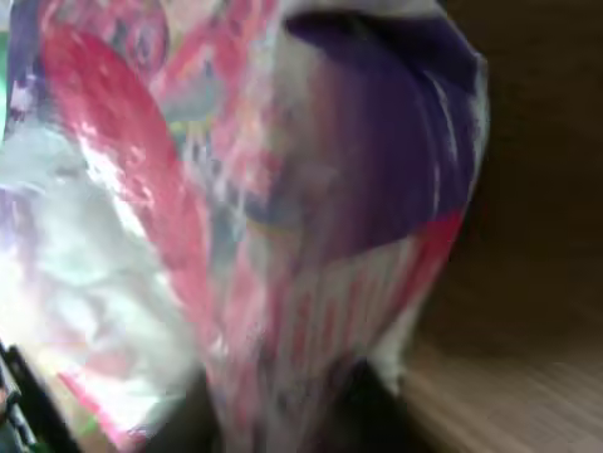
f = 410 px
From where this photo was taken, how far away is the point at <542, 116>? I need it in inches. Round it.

around 3in

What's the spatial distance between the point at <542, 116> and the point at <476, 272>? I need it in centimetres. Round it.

around 3cm

